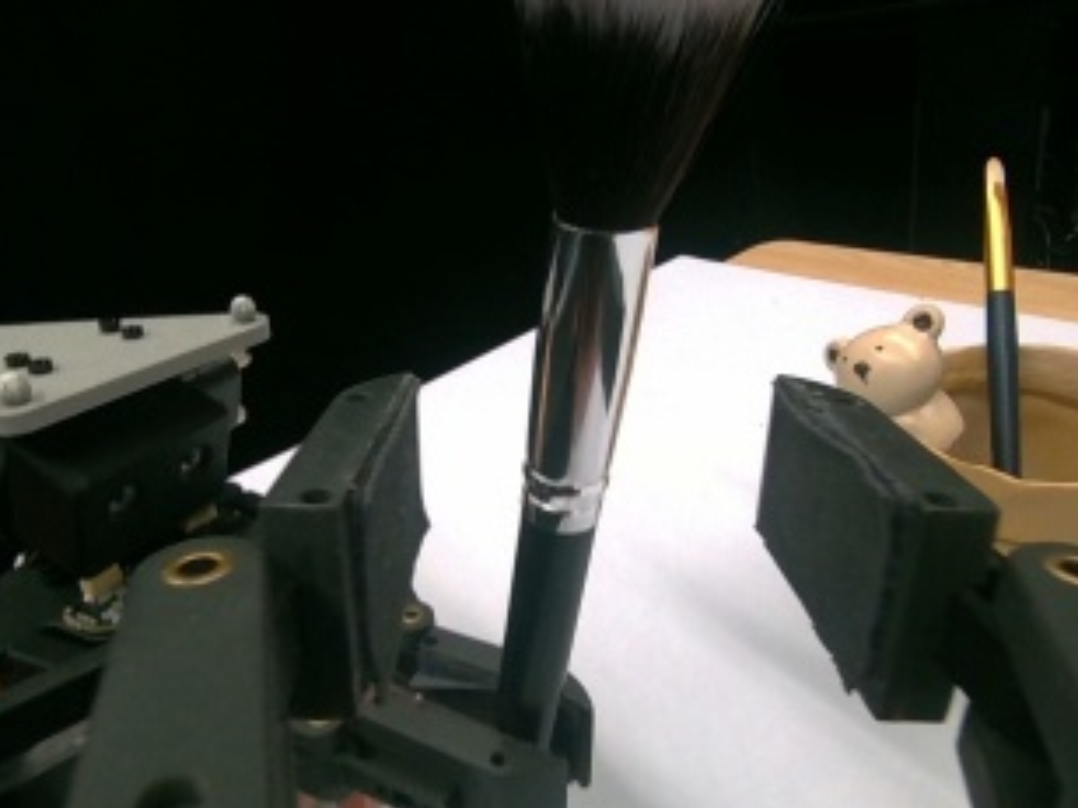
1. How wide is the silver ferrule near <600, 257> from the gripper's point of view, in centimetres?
1.2
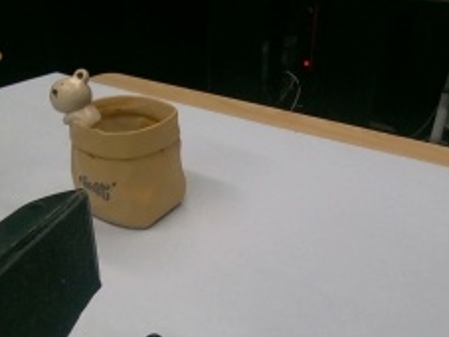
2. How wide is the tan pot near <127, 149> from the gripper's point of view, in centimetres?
7.5
